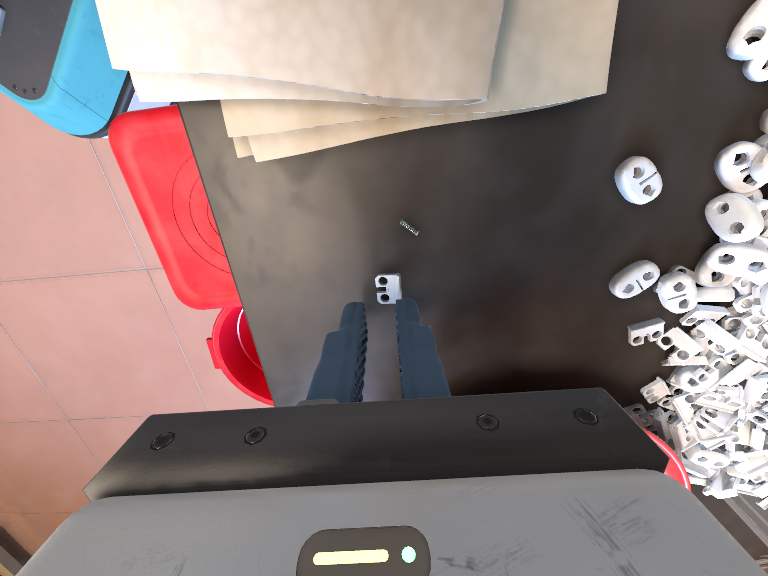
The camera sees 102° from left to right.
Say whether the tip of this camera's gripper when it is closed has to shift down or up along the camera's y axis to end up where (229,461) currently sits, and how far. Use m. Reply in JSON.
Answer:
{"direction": "down", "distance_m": 0.020}

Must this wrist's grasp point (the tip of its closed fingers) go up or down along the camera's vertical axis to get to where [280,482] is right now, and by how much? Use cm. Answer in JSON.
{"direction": "down", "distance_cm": 2.1}

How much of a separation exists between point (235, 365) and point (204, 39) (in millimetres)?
913

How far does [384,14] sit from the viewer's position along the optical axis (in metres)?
0.106

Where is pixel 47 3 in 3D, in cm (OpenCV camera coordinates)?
(-52.5, -44.4, 48.3)

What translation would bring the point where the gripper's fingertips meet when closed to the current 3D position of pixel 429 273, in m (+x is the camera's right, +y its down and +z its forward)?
(0.026, -0.023, 0.006)

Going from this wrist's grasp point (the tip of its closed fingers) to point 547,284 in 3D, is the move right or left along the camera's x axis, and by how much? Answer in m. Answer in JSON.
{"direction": "right", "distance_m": 0.091}

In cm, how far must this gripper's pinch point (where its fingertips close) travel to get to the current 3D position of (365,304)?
1.8

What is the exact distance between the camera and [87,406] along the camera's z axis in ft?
4.003

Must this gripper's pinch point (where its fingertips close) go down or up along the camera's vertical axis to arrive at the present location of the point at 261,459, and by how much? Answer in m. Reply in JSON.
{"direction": "down", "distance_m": 0.019}

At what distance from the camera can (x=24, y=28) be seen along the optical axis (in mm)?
497

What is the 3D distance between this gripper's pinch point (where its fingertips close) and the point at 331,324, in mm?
37

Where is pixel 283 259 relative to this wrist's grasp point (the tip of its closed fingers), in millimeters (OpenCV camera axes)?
(-53, -31, 5)

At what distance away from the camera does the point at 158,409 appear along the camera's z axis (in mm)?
1215

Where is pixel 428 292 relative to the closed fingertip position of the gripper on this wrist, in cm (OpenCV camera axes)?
(2.6, -1.3, 1.0)

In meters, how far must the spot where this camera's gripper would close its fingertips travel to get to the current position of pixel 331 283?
0.035

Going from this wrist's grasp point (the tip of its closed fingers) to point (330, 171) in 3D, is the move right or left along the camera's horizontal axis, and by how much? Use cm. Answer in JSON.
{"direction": "left", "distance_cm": 2.4}

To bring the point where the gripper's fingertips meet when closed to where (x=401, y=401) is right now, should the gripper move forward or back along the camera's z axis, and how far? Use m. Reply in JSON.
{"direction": "back", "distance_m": 0.089}

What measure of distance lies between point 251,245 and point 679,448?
0.927ft

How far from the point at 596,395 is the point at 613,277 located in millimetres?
122
